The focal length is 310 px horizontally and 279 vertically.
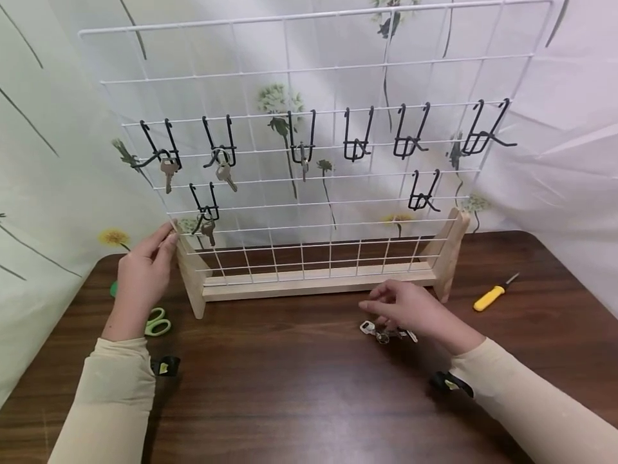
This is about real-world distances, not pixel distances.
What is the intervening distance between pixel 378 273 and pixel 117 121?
0.530 metres

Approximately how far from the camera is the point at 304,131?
1.541 ft

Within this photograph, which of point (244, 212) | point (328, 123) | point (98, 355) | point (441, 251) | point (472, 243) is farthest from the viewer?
point (472, 243)

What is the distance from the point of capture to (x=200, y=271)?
0.555 m

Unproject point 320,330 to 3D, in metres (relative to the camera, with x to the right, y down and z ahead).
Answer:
(0.020, 0.188, 0.532)

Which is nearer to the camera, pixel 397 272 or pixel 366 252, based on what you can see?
pixel 397 272

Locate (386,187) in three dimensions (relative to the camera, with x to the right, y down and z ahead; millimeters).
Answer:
(140, -90, 573)

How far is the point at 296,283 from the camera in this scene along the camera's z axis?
58.0cm

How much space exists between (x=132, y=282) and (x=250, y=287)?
0.733 feet

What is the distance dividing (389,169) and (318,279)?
0.834 feet

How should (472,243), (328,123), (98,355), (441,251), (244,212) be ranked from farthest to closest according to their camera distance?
(472,243)
(244,212)
(441,251)
(328,123)
(98,355)

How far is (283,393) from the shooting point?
452 mm

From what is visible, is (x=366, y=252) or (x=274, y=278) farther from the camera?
(x=366, y=252)

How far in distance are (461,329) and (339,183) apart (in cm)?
32.2

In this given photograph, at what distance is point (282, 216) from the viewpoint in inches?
25.47

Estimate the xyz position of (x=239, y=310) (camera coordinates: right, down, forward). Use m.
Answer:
(-0.130, 0.162, 0.569)

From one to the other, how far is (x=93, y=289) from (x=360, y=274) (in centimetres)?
55.4

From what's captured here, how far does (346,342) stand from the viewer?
51.6cm

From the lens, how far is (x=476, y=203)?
0.678m

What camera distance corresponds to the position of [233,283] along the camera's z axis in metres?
0.579

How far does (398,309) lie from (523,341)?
0.228 metres

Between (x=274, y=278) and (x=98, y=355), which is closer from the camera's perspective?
(x=98, y=355)

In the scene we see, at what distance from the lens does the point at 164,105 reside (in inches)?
18.03
